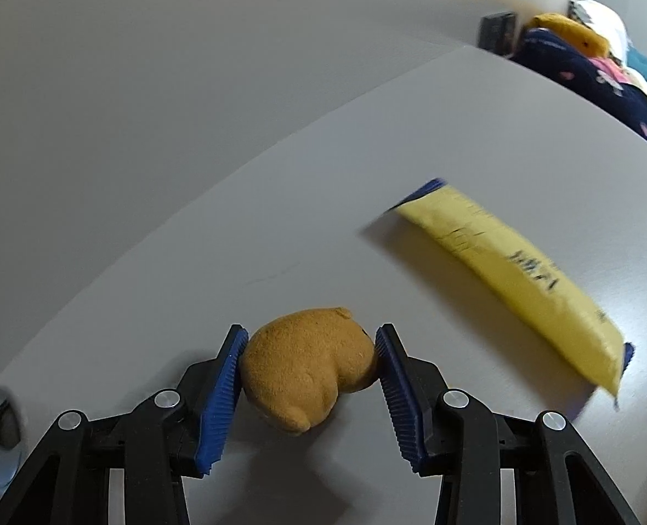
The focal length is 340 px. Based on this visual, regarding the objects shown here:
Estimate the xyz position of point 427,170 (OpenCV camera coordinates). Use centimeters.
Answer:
(6.6, -5.8, 20.1)

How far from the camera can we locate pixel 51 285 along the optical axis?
5.47 inches

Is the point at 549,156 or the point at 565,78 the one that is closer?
the point at 549,156

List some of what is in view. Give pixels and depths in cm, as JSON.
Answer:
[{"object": "grey table", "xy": [257, 239], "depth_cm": 17.3}, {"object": "yellow soft packet", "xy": [515, 278], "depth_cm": 12.7}, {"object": "small brown plush toy", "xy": [312, 365], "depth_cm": 9.4}]

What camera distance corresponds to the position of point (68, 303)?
0.15 meters

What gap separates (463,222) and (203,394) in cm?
12.9

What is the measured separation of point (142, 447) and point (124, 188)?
0.14 metres

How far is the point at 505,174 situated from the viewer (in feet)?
0.65

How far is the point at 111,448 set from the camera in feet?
0.19

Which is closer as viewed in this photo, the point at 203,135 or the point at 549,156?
the point at 203,135

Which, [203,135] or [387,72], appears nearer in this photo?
[203,135]

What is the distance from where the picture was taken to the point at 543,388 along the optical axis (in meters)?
0.12

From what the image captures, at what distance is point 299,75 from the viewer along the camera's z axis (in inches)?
7.77

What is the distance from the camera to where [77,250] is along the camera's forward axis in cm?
14.5

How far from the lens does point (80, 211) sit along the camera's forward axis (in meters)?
0.14

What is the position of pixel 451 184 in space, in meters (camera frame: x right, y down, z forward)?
(0.078, -0.047, 0.193)

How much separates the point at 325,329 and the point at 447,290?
0.08 metres

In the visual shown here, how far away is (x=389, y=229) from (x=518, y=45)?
0.49 meters
